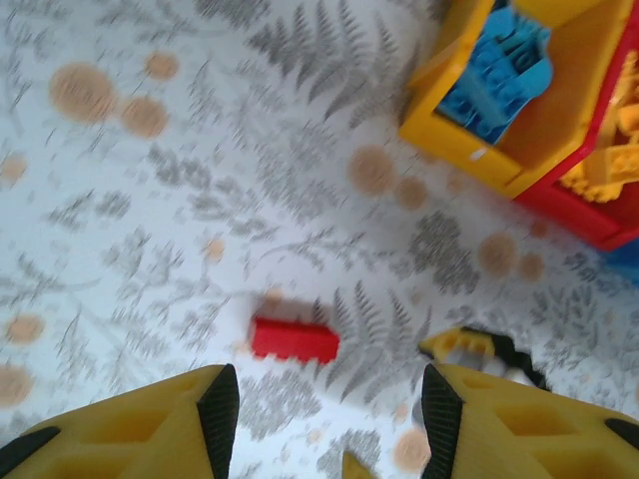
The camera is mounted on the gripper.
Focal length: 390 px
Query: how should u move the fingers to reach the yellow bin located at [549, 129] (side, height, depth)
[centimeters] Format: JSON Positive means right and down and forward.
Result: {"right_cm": 17.9, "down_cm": -1.7, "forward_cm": 24.9}
